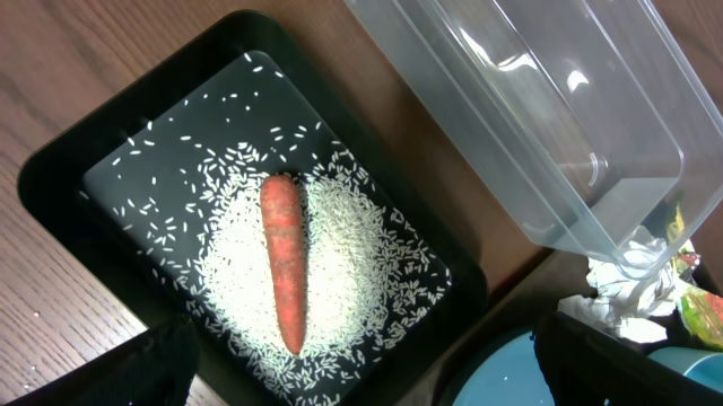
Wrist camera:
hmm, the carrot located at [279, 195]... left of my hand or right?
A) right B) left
B
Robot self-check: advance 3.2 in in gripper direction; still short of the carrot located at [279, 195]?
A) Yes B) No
A
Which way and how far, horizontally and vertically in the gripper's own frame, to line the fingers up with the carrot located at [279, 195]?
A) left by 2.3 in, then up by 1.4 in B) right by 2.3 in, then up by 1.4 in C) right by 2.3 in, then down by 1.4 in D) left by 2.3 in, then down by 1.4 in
D
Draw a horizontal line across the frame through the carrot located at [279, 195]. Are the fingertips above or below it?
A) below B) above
A
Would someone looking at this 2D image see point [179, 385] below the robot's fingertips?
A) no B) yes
B
